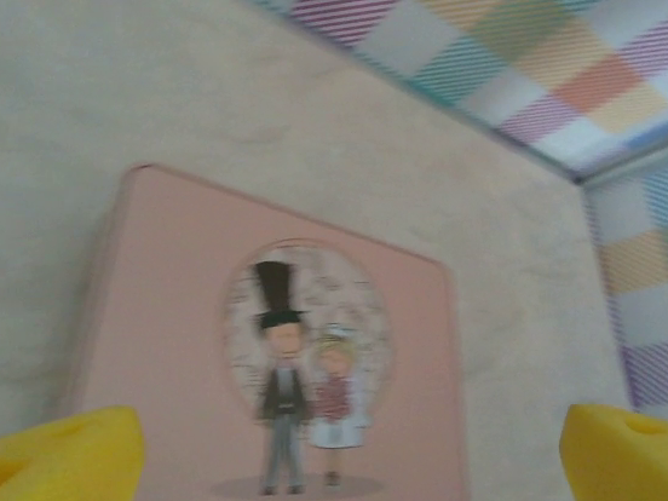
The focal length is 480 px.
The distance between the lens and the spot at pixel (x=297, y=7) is 496 millimetres.
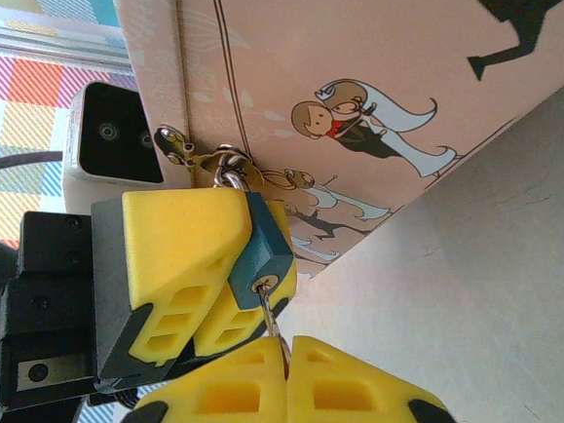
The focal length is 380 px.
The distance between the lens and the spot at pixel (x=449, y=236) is 191 millimetres.
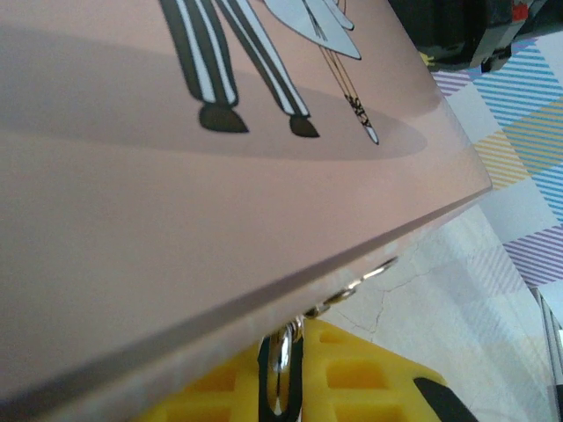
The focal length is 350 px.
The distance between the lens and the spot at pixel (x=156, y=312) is 38 millimetres.
